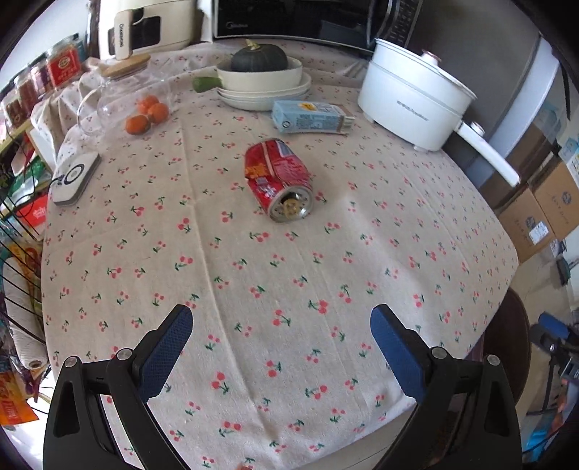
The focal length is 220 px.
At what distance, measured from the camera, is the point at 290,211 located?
8.40 inches

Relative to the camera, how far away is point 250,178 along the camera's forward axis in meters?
0.209

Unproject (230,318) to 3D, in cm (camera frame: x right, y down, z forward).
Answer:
(-4.3, 6.1, 17.0)

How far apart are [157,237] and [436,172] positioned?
0.450 m

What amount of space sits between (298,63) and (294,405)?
1.560ft

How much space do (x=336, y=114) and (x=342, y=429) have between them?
378mm

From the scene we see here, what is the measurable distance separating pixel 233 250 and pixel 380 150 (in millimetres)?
284

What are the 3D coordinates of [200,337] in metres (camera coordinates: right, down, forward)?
(-0.066, 0.075, 0.159)

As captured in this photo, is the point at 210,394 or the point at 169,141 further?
the point at 169,141

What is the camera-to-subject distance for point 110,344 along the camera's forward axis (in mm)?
137

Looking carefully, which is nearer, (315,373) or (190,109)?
(315,373)

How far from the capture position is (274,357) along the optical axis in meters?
0.159

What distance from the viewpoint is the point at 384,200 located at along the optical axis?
0.251m

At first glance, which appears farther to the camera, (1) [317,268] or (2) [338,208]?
(2) [338,208]

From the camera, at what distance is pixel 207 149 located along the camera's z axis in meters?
0.264

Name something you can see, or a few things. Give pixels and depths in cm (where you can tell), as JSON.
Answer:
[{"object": "white electric pot", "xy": [415, 97], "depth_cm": 26.7}, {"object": "crushed red can", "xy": [278, 178], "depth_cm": 19.7}, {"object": "cherry-print tablecloth", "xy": [253, 289], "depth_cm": 18.5}, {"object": "wire rack", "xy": [18, 253]}, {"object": "flattened light-blue carton", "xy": [312, 116], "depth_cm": 27.1}, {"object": "microwave", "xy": [300, 18]}]

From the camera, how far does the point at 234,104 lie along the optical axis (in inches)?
12.13

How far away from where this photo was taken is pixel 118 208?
202mm
